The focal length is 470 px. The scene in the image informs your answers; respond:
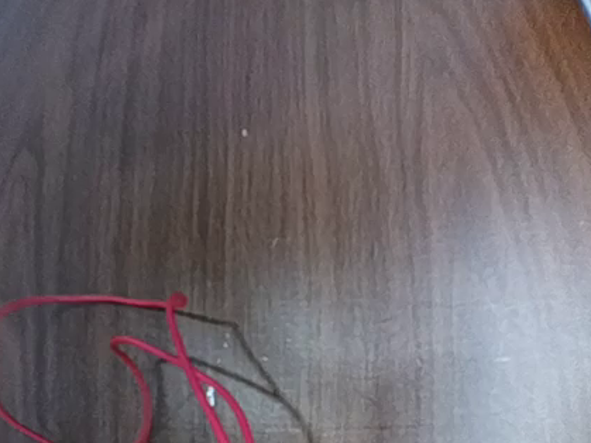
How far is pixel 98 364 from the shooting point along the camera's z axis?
161 millimetres

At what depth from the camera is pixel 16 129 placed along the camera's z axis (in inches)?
8.15

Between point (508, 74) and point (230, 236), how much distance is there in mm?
137

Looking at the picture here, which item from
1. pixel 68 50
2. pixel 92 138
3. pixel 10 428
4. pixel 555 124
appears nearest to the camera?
pixel 10 428

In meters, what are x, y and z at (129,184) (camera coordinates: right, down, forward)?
(-0.068, -0.016, 0.187)

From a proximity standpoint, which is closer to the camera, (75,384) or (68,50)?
(75,384)

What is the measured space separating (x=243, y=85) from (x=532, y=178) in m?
0.12

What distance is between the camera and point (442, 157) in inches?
6.94

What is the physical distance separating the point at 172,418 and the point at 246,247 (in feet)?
0.22

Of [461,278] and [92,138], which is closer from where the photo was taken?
[461,278]

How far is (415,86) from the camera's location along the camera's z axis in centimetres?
18.9

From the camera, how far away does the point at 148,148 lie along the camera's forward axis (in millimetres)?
192

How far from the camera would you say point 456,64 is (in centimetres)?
19.1

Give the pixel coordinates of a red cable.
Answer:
(71, 301)

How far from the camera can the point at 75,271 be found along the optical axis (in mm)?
175

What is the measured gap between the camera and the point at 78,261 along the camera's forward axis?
17.7 cm

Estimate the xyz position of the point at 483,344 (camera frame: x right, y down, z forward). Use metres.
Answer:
(0.065, 0.041, 0.150)

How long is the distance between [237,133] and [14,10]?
191 mm
